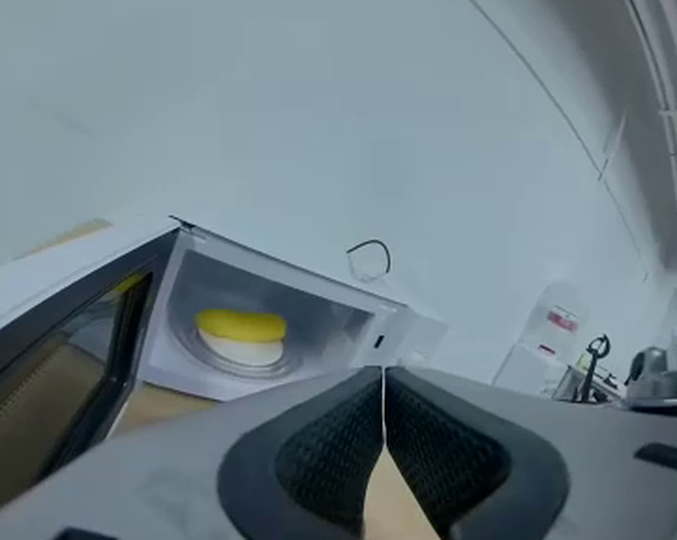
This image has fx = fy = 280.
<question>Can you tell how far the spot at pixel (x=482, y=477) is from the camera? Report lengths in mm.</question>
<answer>61</answer>
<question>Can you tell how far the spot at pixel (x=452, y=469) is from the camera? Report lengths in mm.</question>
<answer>73</answer>
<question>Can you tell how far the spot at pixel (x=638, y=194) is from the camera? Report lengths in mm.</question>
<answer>1638</answer>
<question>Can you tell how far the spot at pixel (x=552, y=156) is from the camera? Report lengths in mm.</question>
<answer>1120</answer>
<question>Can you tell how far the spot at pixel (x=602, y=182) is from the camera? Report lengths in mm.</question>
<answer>1361</answer>
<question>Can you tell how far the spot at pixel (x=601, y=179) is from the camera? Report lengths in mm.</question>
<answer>1343</answer>
